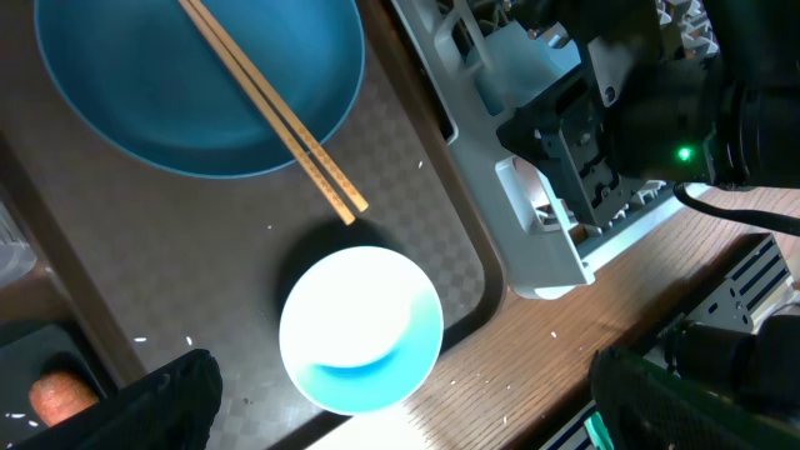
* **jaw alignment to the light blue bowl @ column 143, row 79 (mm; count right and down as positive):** -192, -39
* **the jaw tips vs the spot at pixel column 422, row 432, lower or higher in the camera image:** higher
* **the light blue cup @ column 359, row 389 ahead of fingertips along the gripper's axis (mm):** 157
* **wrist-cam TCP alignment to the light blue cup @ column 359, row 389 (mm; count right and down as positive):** -33, 181
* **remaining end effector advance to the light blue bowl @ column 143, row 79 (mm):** 244
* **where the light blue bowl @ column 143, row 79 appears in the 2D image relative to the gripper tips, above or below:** above
